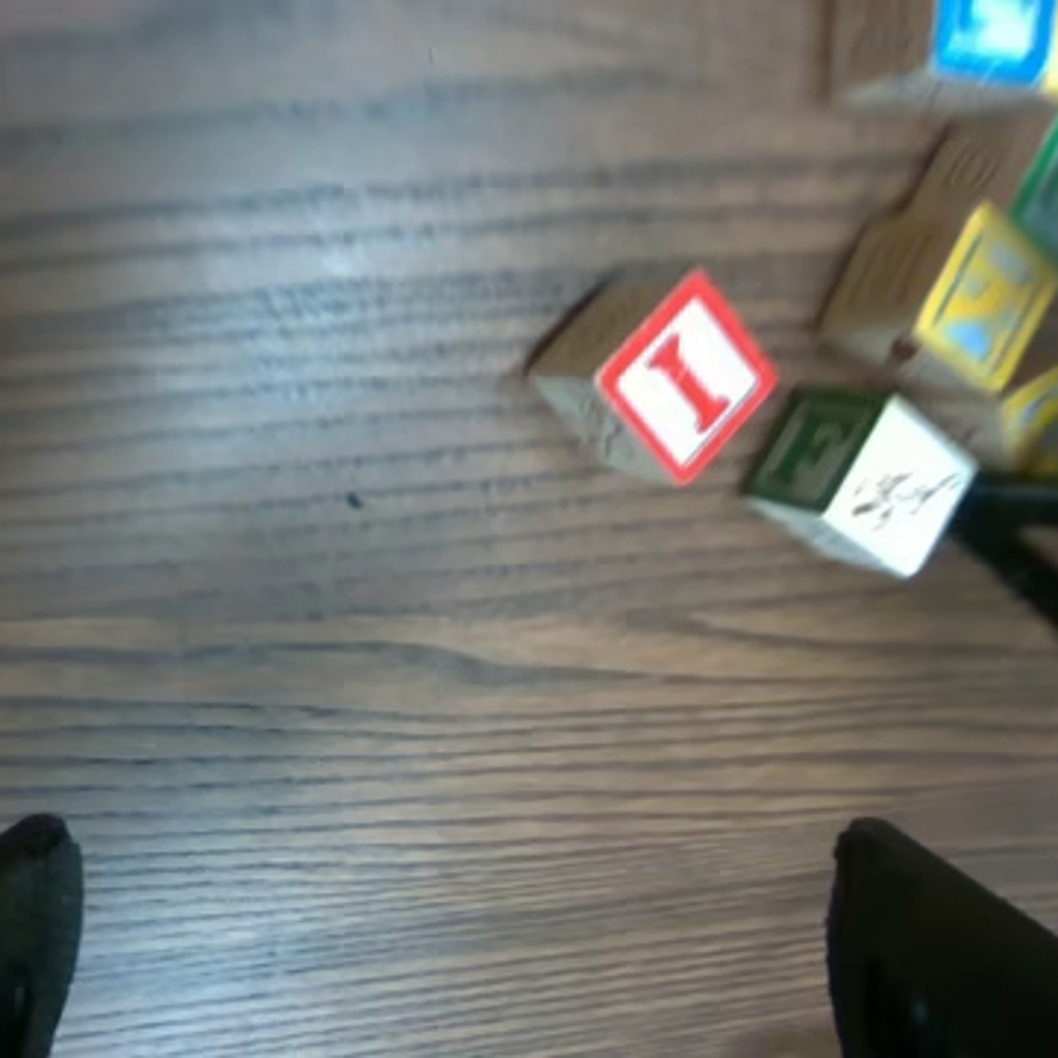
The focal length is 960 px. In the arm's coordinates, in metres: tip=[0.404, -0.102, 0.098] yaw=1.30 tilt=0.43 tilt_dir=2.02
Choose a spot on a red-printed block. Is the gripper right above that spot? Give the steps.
Red-printed block: pixel (656, 377)
Spot straight below the gripper: (263, 610)
Offset right in the picture ≈ 0.070 m
Offset up in the picture ≈ 0.047 m
Picture right, in the arm's axes = (cos(yaw), sin(yaw)) = (cos(1.30), sin(1.30)) = (0.267, 0.964)
Picture up, in the arm's axes = (-sin(yaw), cos(yaw)) = (-0.964, 0.267)
Move = offset right * picture right + offset up * picture up = 0.070 * (0.267, 0.964) + 0.047 * (-0.964, 0.267) = (-0.027, 0.080) m
New position = tip + move = (0.404, -0.102) + (-0.027, 0.080) = (0.377, -0.022) m
Distance to move = sqrt((-0.027)^2 + 0.080^2) = 0.084 m
Lined up (within 0.02 m)? 0.084 >= 0.02, so no
